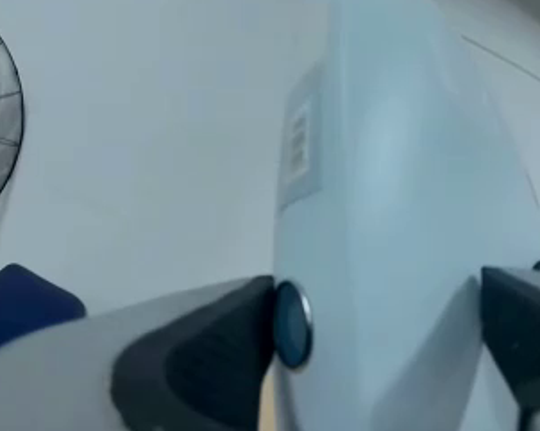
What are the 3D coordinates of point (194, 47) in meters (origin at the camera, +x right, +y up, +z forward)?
(-0.320, 0.592, 0.913)

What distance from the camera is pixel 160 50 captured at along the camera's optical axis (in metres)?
0.91

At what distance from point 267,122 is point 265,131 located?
33 mm

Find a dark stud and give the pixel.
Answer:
(292, 328)

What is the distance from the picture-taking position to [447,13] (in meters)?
0.88

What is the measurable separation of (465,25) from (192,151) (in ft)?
4.64

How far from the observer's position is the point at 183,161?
962 mm

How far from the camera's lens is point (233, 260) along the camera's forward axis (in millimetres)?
1001

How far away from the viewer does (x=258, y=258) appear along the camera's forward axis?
1002 mm

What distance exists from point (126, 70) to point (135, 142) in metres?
0.27

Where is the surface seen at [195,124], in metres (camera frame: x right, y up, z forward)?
(-0.271, 0.305, 0.946)

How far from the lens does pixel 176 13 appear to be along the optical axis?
2.933 ft

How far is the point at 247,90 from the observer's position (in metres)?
0.93

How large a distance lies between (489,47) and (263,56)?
3.869 ft

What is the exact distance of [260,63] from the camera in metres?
0.92
